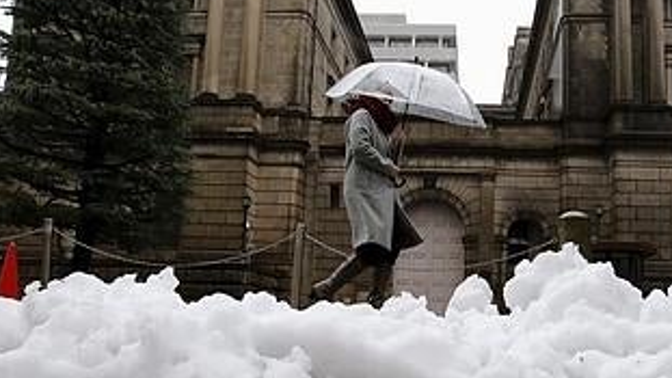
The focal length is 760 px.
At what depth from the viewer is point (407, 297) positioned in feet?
13.7

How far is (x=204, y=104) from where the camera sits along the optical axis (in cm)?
2568

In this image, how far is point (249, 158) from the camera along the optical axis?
24.9 meters

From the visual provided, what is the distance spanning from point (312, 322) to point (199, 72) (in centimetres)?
2499

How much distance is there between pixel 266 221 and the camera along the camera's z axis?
25053mm

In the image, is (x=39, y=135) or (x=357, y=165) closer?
(x=357, y=165)

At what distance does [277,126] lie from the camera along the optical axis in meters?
25.8

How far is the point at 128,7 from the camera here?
815 inches

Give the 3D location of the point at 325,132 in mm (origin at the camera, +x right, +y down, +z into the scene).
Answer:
(-285, -1862, 25655)

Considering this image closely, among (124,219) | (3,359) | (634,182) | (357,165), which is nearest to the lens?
(3,359)

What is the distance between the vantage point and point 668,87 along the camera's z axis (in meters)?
24.9

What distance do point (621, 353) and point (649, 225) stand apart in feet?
69.0

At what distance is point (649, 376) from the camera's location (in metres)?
2.88

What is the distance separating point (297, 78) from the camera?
26.5m

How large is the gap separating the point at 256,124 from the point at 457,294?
21310mm

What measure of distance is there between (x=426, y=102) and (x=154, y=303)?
14.1 ft

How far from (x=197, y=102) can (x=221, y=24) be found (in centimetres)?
299

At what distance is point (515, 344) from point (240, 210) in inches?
853

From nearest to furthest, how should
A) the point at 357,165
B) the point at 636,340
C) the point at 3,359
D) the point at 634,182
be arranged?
the point at 3,359, the point at 636,340, the point at 357,165, the point at 634,182

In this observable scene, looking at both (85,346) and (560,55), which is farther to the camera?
(560,55)

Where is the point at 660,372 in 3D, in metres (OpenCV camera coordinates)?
(1.31, 0.75, 2.89)

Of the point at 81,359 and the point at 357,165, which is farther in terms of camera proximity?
the point at 357,165

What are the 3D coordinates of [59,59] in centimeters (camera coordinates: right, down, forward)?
(-652, -311, 1967)
